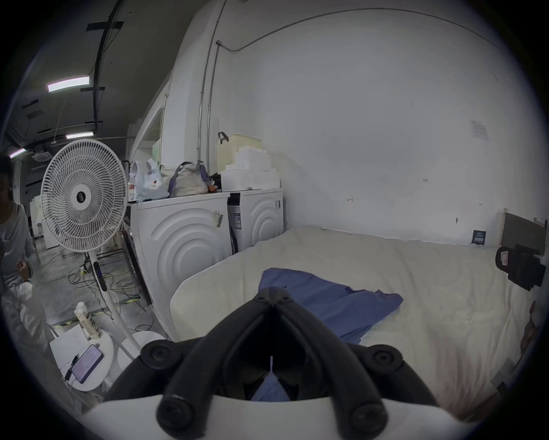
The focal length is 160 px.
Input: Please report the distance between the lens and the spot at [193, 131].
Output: roughly 149.2 cm
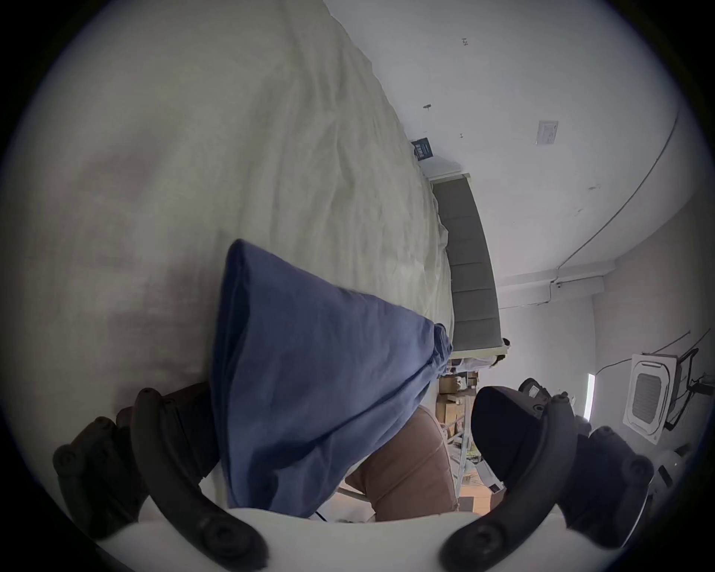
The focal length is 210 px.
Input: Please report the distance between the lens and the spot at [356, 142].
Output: roughly 22.4 cm
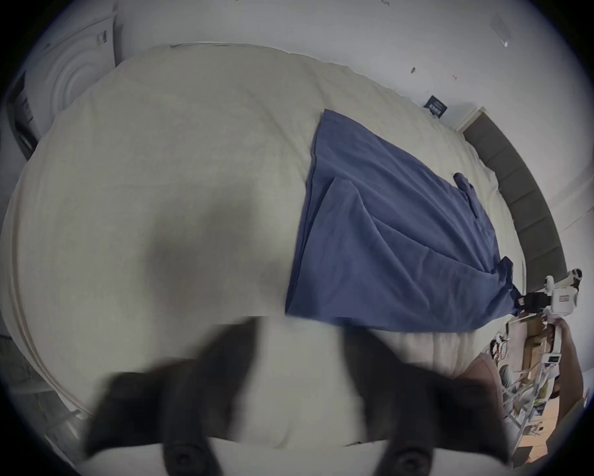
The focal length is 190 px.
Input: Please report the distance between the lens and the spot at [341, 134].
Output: roughly 27.7 cm
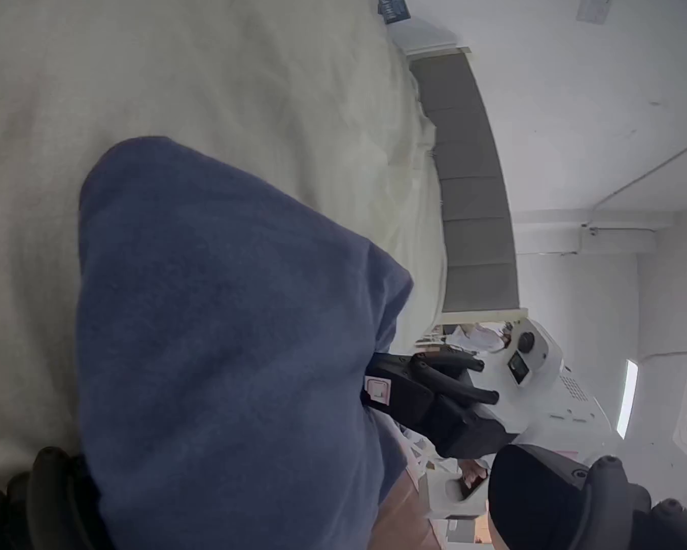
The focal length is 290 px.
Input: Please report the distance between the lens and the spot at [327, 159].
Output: roughly 19.2 cm
